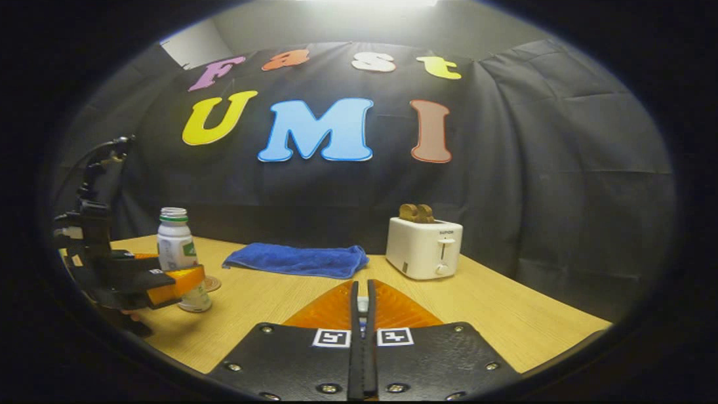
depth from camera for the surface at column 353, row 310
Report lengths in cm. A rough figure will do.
Along the camera's viewing axis, the surface at column 353, row 310 is 9 centimetres out.

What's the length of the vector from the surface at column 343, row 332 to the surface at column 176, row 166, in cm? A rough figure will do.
The vector from the surface at column 343, row 332 to the surface at column 176, row 166 has a length of 90 centimetres.

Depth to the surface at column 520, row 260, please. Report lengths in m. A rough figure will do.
From where the picture was taken, the surface at column 520, row 260 is about 0.47 metres away.

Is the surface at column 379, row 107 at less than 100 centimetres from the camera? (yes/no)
Yes

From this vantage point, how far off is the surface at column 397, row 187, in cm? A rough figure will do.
Measured from the camera, the surface at column 397, row 187 is 64 centimetres away.

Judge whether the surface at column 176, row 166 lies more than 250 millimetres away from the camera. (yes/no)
Yes

